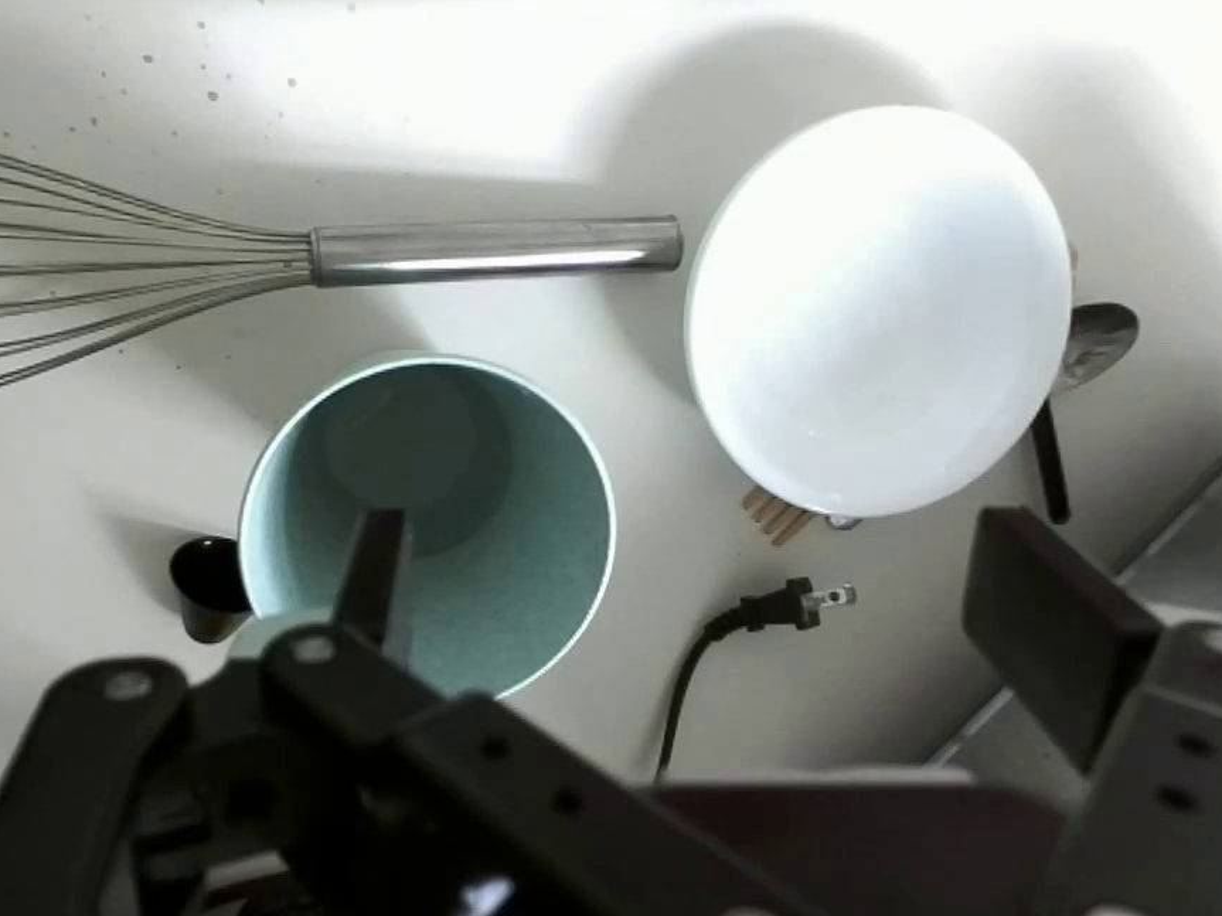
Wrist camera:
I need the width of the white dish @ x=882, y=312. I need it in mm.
137
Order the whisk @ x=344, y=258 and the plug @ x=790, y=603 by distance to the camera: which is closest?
whisk
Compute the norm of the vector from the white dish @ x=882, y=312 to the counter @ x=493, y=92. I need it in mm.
156
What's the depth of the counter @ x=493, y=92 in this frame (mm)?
345
